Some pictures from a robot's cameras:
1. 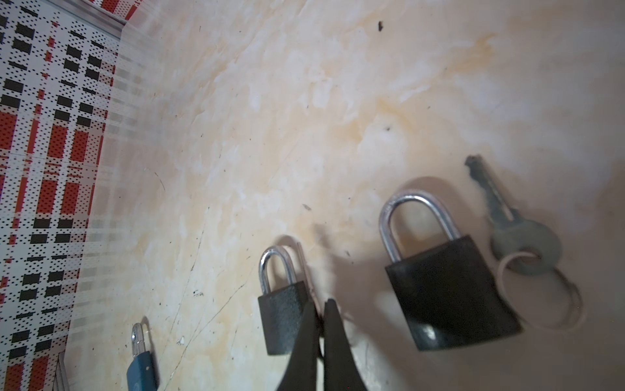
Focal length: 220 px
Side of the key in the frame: right.
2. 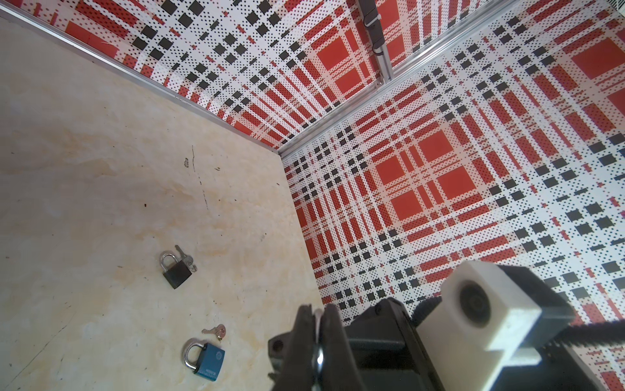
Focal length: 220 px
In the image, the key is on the left.
